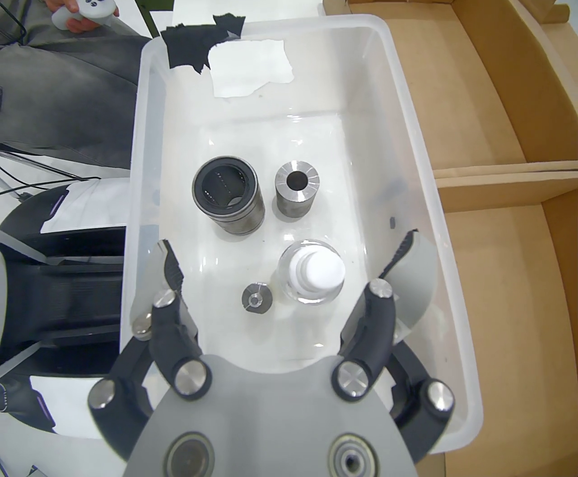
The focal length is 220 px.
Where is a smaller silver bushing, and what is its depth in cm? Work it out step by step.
Location: (298, 178)
Endpoints: (276, 189), (318, 189)
Span in the image = 318 - 276 = 42 px
Real span ~ 3.5 cm
Distance from the camera = focal length * real span / span in the image = 220 * 3.5 / 42 = 18.3 cm
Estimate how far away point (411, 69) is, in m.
0.261
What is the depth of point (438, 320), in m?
0.126
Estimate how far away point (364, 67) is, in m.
0.189
